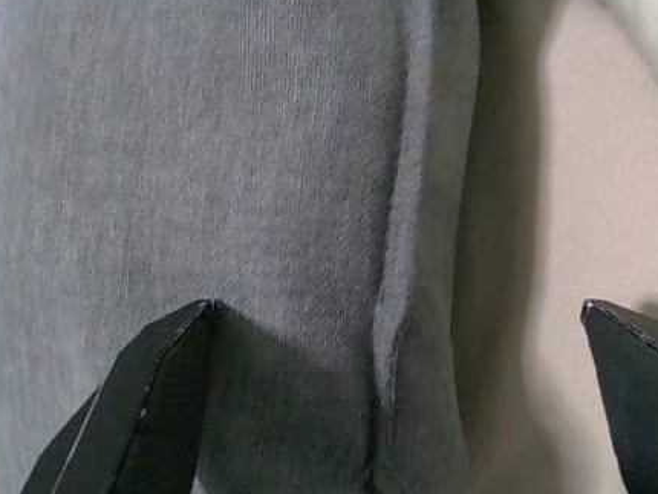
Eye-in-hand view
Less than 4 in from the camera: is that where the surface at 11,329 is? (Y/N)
N

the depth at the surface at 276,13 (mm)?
About 112 mm.

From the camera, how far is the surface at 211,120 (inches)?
Roughly 4.6 in from the viewpoint.

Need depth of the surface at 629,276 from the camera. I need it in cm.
The surface at 629,276 sits about 12.5 cm away.

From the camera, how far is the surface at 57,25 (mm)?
149 mm from the camera.

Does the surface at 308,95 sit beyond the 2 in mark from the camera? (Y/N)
Y

